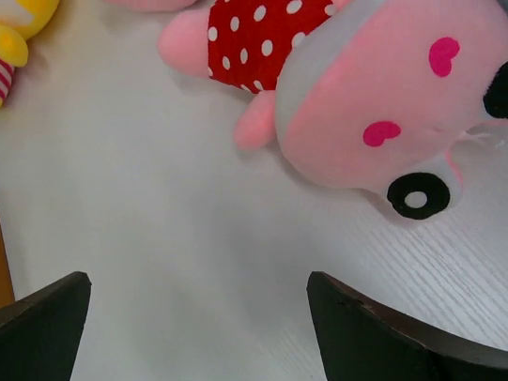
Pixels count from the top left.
In photo terms, if a rope tied to the pink dotted toy at x=358, y=103 is pulled leftwards, does the pink dotted toy at x=358, y=103 move away from the centre or toward the centre?
Toward the centre.
If the pink dotted toy at x=358, y=103 were slid straight up to the top edge of the photo, would it still be in the left half?
No.
